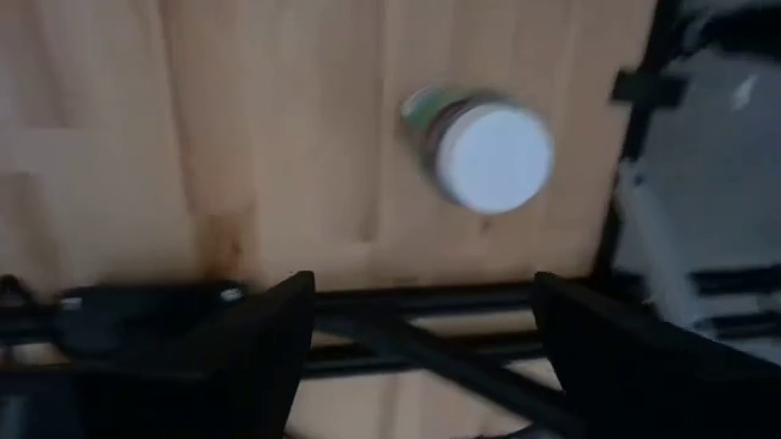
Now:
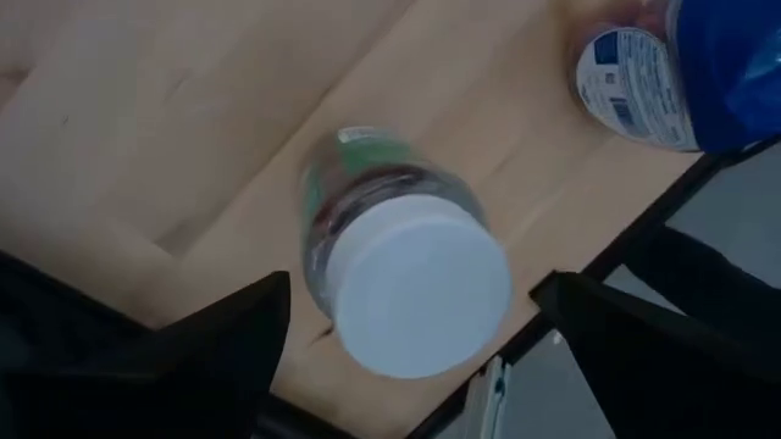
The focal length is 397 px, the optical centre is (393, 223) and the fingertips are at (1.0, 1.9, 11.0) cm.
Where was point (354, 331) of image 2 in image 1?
[478, 200]
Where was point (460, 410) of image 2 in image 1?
[621, 221]
